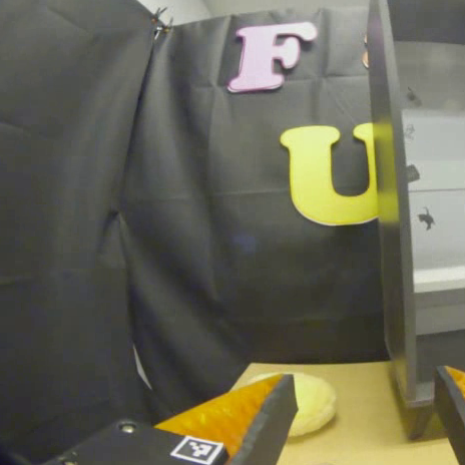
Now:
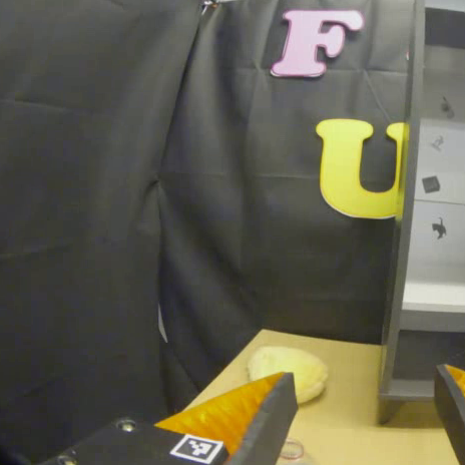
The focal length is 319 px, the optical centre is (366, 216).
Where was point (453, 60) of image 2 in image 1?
[412, 53]
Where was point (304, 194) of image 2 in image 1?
[275, 209]
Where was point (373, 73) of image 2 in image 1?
[332, 80]
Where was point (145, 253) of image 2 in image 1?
[113, 287]
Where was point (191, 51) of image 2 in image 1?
[146, 75]
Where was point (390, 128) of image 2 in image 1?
[357, 130]
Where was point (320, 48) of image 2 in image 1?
[276, 61]
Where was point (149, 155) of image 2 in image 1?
[109, 181]
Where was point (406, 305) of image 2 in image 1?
[419, 287]
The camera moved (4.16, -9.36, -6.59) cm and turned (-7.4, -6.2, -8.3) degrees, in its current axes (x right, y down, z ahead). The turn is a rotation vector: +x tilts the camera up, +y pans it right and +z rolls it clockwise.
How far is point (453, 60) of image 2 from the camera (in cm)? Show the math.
In image 1: (412, 53)
Lens distortion: too large to triangulate
Estimated depth ≈ 73.4 cm
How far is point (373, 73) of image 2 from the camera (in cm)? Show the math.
In image 1: (332, 80)
Lens distortion: too large to triangulate
Estimated depth ≈ 93.0 cm
